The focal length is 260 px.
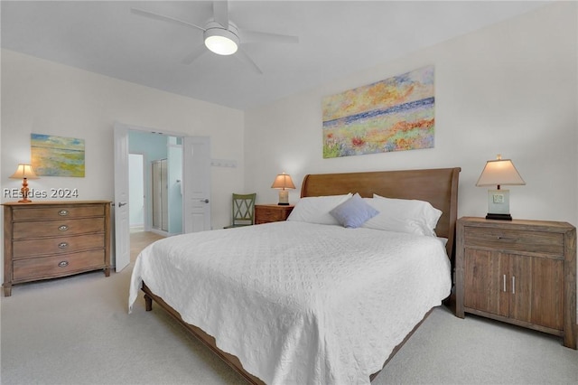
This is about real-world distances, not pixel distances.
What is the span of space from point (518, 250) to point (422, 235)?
667mm

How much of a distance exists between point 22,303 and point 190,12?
10.5 ft

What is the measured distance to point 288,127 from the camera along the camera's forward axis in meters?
4.42

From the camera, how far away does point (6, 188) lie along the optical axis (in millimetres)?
2996

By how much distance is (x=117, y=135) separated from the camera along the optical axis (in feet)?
11.7

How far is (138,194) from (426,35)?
8.05 m

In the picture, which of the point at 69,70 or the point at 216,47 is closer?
the point at 216,47

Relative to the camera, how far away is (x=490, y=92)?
2529 mm

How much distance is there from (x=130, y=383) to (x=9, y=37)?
3673mm

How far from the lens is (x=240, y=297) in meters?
1.26

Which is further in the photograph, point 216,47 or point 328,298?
point 216,47

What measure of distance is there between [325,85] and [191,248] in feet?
10.2

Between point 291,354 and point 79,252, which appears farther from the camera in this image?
point 79,252

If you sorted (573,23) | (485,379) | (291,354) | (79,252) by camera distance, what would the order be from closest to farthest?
(291,354) → (485,379) → (573,23) → (79,252)

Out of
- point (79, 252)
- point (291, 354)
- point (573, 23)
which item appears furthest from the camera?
point (79, 252)

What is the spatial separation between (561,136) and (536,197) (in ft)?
1.78

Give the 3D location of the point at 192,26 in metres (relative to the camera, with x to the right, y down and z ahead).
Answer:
(-0.78, -1.35, 2.09)

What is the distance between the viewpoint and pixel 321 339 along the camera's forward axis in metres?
0.97

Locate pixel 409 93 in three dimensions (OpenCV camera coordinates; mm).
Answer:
(1423, -1167, 3029)

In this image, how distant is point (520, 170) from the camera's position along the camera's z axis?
238cm

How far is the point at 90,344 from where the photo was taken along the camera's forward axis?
1812 mm

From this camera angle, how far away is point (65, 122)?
11.1ft

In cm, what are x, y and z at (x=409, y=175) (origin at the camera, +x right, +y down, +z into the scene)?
(139, -19, 295)
